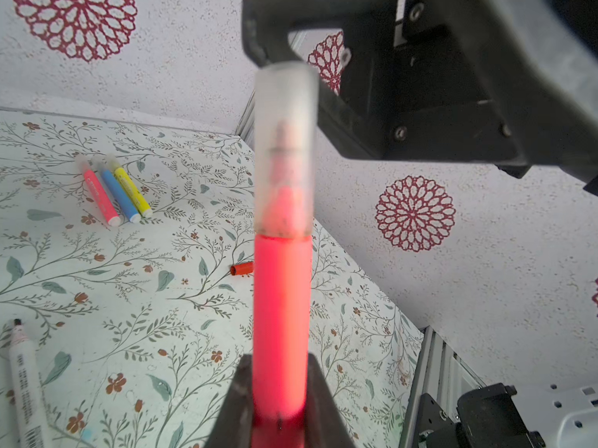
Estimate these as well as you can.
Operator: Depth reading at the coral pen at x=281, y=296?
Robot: Roughly 6.4 cm
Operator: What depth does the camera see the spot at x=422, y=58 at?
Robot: Roughly 11.1 cm
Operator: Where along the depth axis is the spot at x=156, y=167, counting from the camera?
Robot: Roughly 47.2 cm
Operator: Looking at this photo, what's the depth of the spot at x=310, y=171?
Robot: Roughly 6.4 cm
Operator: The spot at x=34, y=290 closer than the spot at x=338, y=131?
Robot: No
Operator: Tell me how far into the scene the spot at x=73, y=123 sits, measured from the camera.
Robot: Roughly 42.2 cm
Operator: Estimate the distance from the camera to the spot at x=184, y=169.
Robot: Roughly 52.0 cm
